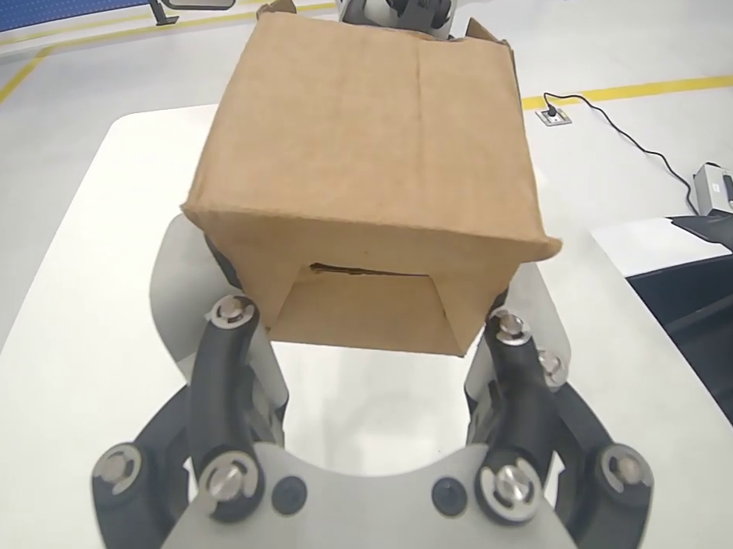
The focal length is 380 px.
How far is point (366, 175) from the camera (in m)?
0.083
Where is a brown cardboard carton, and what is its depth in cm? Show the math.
Pixel: (363, 184)
Edges: (201, 156), (537, 204)
Apparent size = √((537 − 201)² + (204 − 156)²) = 339 px
True size ≈ 7.6 cm
Depth = focal length × true size / apparent size = 380 × 7.6 / 339 = 8.5 cm
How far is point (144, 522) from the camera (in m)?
0.061
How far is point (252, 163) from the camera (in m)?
0.082
